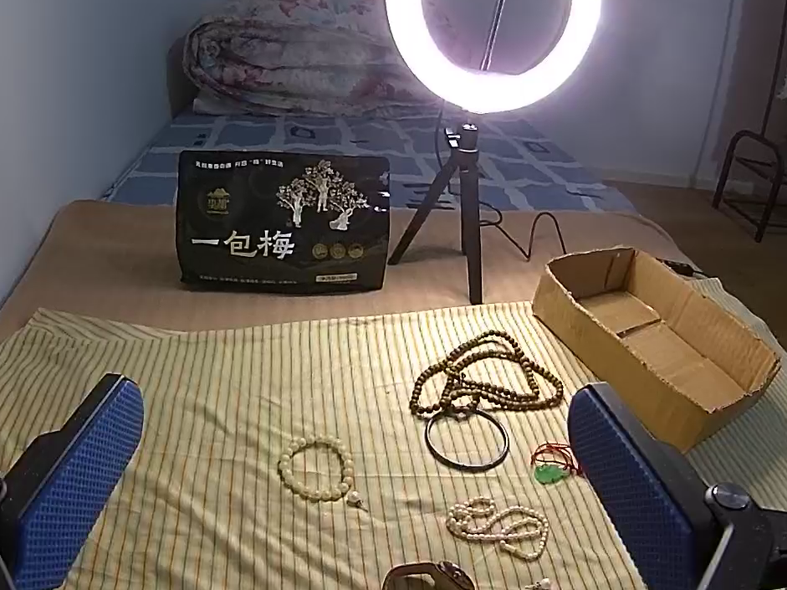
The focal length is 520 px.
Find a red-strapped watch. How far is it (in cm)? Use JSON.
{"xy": [447, 574], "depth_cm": 26.8}
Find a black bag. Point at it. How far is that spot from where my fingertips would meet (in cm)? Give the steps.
Where the fingertips would meet: at (348, 370), depth: about 13.1 cm
Black bag: at (262, 219), depth: about 55.1 cm
Ahead = object depth - fingertip depth = 55.1 - 13.1 = 42.0 cm
Right of the fingertips: about -9.4 cm
Down from the fingertips: about -5.3 cm
Total distance = sqrt(ahead^2 + right^2 + down^2) = sqrt(42.0^2 + (-9.4)^2 + (-5.3)^2) = 43.4 cm
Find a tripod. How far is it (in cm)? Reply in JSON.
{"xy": [462, 140], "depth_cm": 55.2}
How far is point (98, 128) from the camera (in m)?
0.796
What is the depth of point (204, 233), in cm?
54.2
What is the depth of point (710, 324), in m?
0.475
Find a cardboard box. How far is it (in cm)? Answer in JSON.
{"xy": [684, 363], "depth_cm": 46.8}
